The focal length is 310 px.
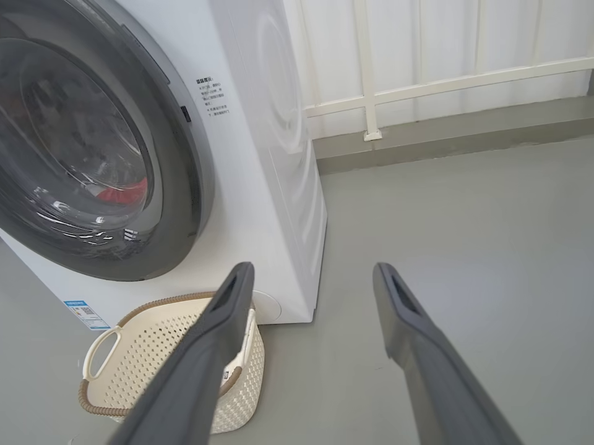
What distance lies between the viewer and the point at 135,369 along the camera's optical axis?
59.5 cm

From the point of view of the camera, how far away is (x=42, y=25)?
1.181ft

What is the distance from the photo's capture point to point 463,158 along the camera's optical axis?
116.0 centimetres

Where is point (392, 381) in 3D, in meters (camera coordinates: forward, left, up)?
(0.520, -0.170, -0.284)

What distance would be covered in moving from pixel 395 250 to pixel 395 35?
0.852m

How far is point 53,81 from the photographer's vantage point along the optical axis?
1.492ft

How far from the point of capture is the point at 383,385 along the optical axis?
20.37 inches

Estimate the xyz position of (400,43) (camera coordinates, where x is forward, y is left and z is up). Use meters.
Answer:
(1.180, -0.387, 0.670)

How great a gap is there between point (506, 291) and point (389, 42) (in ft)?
3.283

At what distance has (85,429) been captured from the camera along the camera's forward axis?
57.6 cm

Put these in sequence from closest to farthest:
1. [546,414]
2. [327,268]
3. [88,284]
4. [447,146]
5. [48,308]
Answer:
[546,414] < [88,284] < [327,268] < [48,308] < [447,146]

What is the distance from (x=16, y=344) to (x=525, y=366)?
4.169ft

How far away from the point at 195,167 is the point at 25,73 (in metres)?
0.322

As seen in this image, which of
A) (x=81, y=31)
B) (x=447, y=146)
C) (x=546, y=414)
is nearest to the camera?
(x=81, y=31)

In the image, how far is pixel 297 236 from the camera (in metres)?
0.599

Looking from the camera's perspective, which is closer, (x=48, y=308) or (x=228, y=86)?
(x=228, y=86)

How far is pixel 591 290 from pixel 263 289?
2.144ft

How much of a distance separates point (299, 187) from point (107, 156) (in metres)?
0.363

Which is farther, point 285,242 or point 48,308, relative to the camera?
point 48,308

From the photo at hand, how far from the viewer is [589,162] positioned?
940mm

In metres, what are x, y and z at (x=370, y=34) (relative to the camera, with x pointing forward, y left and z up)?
(1.180, -0.272, 0.699)

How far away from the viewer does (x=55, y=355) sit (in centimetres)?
78.0

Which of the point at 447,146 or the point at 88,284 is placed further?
the point at 447,146
